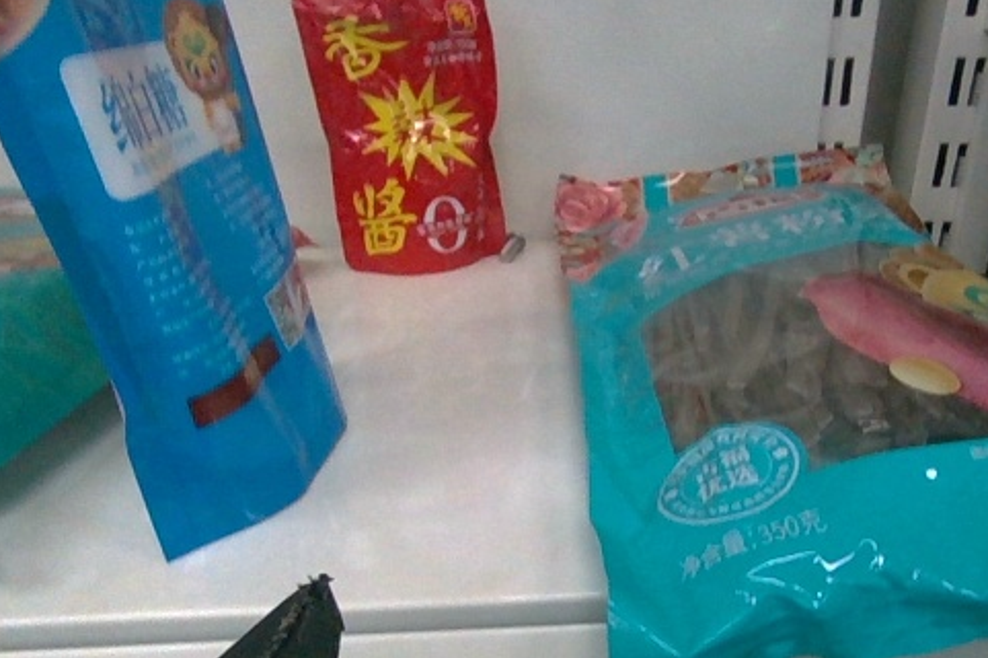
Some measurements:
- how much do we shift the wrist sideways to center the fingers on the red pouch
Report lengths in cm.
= left 11.2
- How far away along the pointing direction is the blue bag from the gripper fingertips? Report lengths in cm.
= 13.8
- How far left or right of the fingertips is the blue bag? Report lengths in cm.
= left 12.5
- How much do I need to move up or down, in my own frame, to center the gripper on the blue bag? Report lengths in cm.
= up 0.7
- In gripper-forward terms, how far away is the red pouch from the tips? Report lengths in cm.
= 38.6
